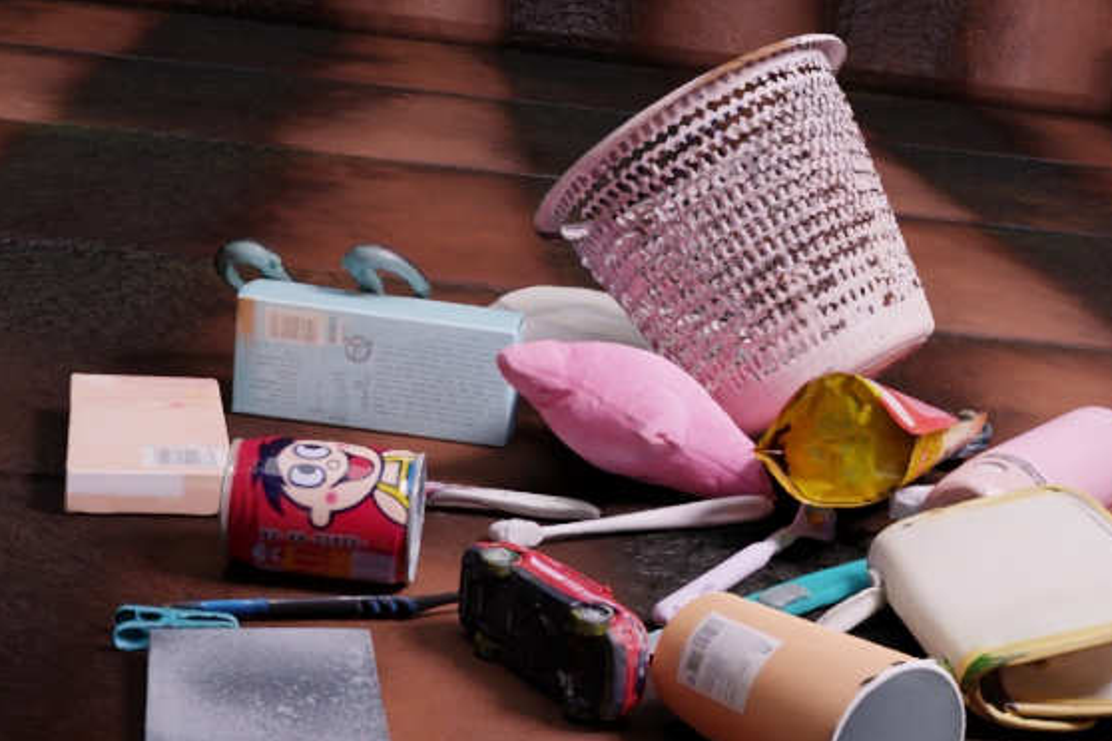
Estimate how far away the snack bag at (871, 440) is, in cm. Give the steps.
Opposite edges: (755, 449), (985, 421)
Physical size ≈ 13.5 cm
Apparent size = √((985 − 755)² + (449 − 421)²) = 232 px
Focal length ≈ 1830 px
Distance from the camera = focal length × physical size / apparent size = 1830 × 13.5 / 232 = 106.5 cm
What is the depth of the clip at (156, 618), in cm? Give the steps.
Opposite edges: (112, 626), (238, 626)
Physical size ≈ 5.6 cm
Apparent size = 238 − 112 = 126 px
Distance from the camera = focal length × physical size / apparent size = 1830 × 5.6 / 126 = 81.3 cm
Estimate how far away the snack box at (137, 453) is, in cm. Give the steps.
Opposite edges: (66, 444), (229, 444)
Physical size ≈ 9.0 cm
Apparent size = 229 − 66 = 163 px
Distance from the camera = focal length × physical size / apparent size = 1830 × 9.0 / 163 = 101.0 cm
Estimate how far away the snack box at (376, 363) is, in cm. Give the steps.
Opposite edges: (234, 354), (516, 393)
Physical size ≈ 17.4 cm
Apparent size = √((516 − 234)² + (393 − 354)²) = 285 px
Distance from the camera = focal length × physical size / apparent size = 1830 × 17.4 / 285 = 111.7 cm
